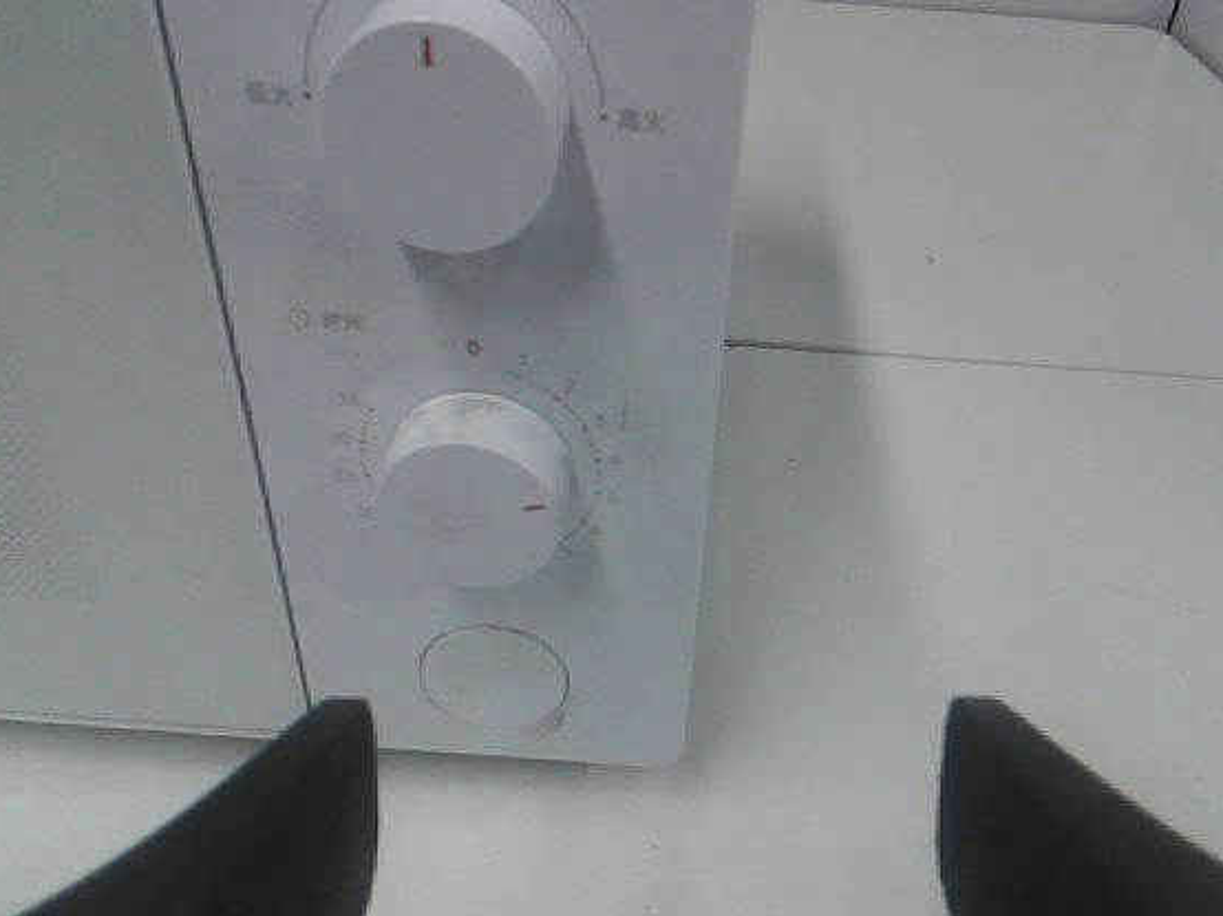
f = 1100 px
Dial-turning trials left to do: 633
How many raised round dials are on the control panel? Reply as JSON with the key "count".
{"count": 2}
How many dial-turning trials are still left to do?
633 trials
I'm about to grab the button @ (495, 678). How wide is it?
3.5cm
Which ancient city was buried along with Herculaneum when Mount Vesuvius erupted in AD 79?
Pompeii was buried along with Herculaneum in that eruption.
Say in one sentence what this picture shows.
It shows a close view of the control panel of a pale microwave-like appliance, with dark gripper fingers at the bottom of the frame.
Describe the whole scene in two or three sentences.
A pale appliance with a control panel stands on a white surface in front of a plain white background. The panel has two round dials with red marks, printed scales and Chinese characters, and a circular outline below them. Two dark, blurry gripper fingers reach in from the bottom corners.
